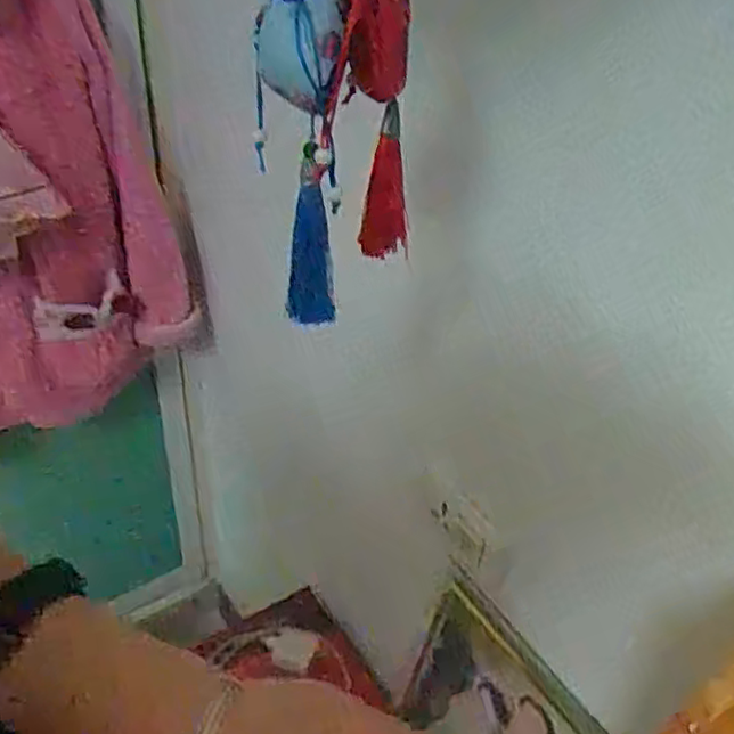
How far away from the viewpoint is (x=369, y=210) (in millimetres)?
393

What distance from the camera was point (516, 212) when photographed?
542 millimetres

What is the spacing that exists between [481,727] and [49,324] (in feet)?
2.14

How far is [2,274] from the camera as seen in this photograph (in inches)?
32.79

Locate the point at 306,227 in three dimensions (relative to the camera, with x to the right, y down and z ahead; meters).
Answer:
(-0.032, -0.073, 0.386)

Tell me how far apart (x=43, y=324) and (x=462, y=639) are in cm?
58.7

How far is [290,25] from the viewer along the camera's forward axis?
1.001ft

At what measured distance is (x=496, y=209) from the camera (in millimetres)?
546

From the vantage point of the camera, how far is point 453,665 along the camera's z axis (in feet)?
2.47

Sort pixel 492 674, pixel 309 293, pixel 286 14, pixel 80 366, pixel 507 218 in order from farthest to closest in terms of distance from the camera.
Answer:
pixel 80 366 → pixel 492 674 → pixel 507 218 → pixel 309 293 → pixel 286 14

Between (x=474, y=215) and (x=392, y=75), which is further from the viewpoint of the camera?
(x=474, y=215)

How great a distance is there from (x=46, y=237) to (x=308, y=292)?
50.9cm

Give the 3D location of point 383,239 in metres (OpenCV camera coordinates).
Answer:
(0.009, -0.070, 0.406)

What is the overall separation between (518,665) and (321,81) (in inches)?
23.95

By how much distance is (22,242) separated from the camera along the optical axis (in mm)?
815

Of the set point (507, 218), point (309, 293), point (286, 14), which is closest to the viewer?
point (286, 14)

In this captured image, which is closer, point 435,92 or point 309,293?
point 309,293

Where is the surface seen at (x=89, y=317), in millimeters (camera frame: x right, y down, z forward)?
(-336, -62, 913)

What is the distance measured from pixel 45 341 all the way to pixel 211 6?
0.60 meters

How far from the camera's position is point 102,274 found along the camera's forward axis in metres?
0.87

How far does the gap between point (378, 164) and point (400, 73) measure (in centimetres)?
5.3

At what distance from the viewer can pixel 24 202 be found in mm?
764

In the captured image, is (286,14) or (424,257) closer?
(286,14)
